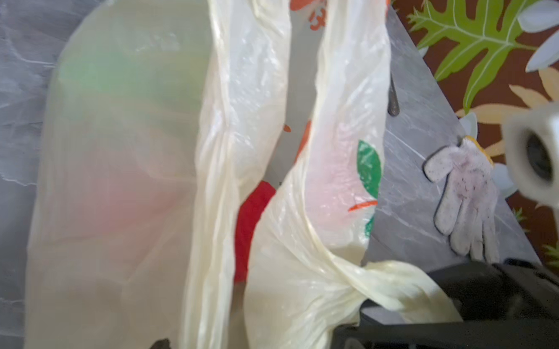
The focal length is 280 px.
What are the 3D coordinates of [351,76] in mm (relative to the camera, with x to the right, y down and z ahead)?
(32, -41, 135)

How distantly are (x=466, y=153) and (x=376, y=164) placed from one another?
0.442 metres

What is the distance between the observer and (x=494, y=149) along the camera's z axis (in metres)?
0.586

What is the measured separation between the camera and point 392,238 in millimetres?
352

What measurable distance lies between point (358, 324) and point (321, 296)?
22 millimetres

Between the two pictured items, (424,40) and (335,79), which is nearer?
(335,79)

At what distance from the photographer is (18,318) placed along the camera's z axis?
0.158m

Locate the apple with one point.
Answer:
(253, 220)

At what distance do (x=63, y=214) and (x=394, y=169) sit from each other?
0.386m

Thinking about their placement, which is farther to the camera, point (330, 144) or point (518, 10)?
point (518, 10)

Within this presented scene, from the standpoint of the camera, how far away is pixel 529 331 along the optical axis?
0.104 meters

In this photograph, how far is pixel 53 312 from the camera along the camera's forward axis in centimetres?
16.5

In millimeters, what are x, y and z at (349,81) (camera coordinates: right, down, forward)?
(31, -39, 134)

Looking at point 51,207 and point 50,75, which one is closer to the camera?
point 51,207

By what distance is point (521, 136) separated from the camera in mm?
131

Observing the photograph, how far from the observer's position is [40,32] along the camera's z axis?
0.245 meters

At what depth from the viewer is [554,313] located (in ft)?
0.370

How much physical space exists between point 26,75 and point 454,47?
0.700 meters
